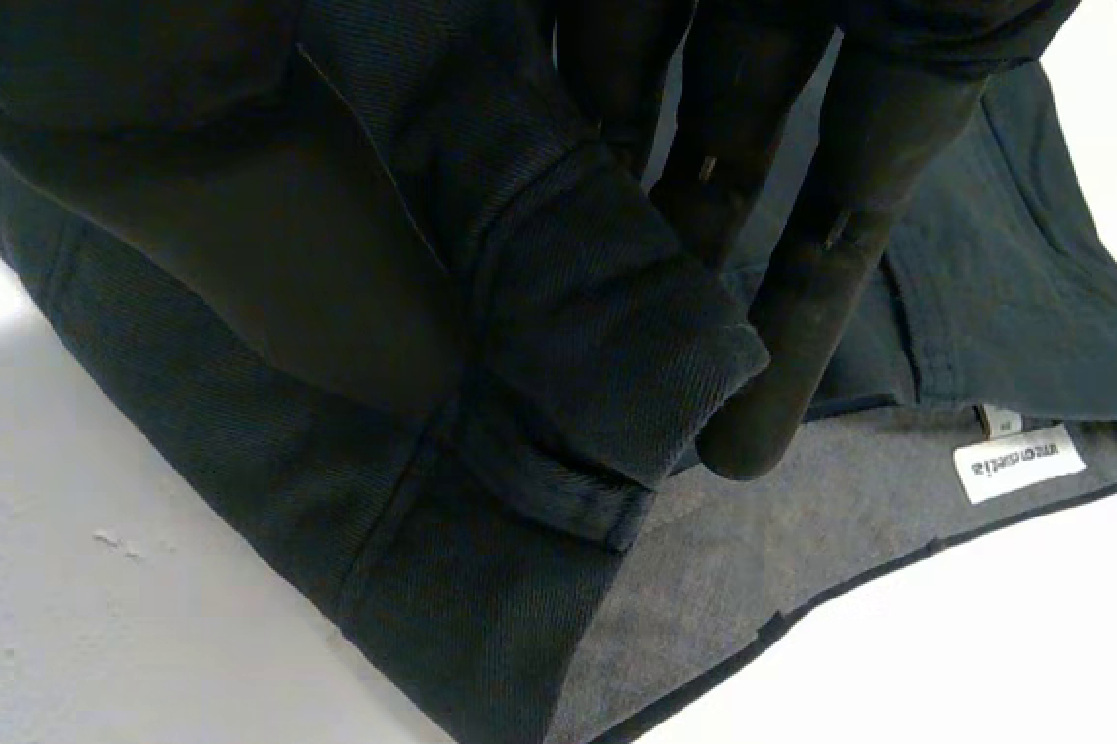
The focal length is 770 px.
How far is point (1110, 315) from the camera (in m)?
0.28
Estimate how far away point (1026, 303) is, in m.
0.26
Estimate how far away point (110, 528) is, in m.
0.12
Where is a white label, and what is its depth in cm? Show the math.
Pixel: (1018, 467)
Edge pixels: (1010, 435), (1027, 487)
Size in pixels = √((1027 − 1010)² + (487 − 435)²) = 55 px
True size ≈ 1.8 cm
Depth = focal length × true size ÷ size in pixels = 770 × 1.8 ÷ 55 = 25.2 cm
